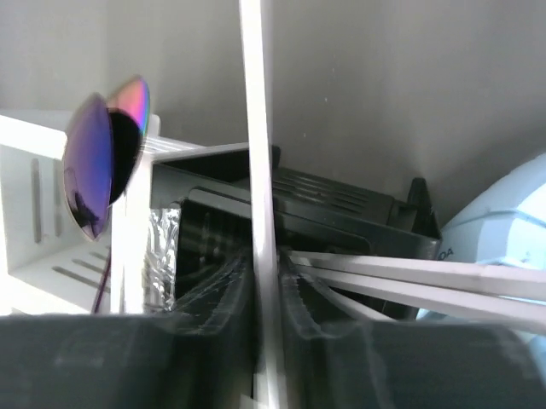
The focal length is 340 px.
farther from camera (the surface at (15, 284) vs the surface at (499, 248)):
The surface at (15, 284).
distance camera to the surface at (217, 71):
24.8 cm.
depth of the surface at (233, 40):
23.8 cm.
camera depth of the surface at (469, 55):
18.9 cm.
distance the surface at (469, 55) to the surface at (143, 122):
19.0 cm.
range to the surface at (143, 122):
8.6 cm.
depth reading for the surface at (3, 191):
17.0 cm.
